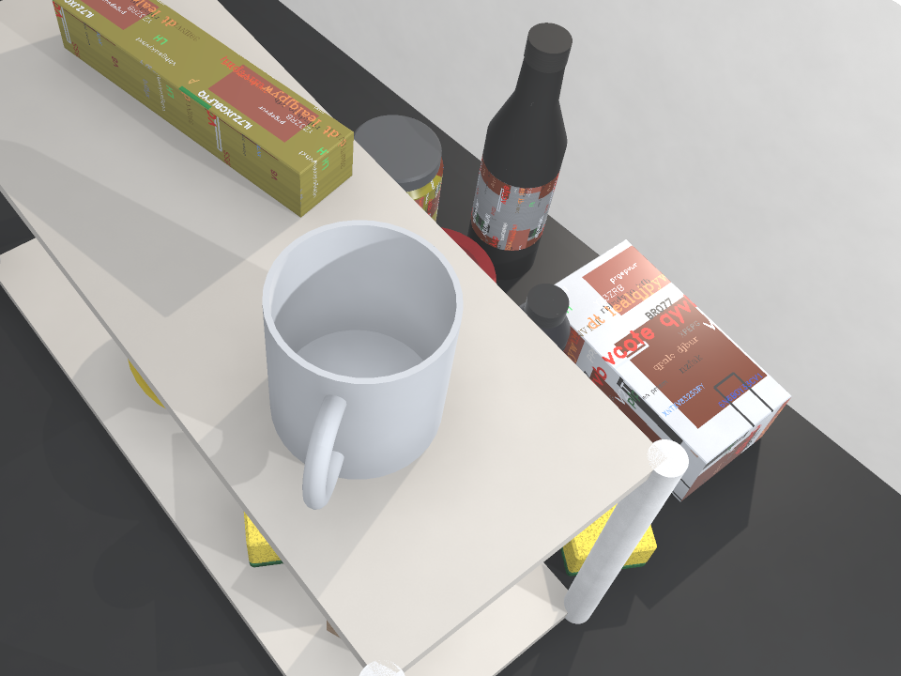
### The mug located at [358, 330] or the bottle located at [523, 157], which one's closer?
The mug

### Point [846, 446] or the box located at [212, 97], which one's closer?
The box located at [212, 97]

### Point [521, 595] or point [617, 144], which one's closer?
Point [521, 595]

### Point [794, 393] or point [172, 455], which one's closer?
Point [172, 455]

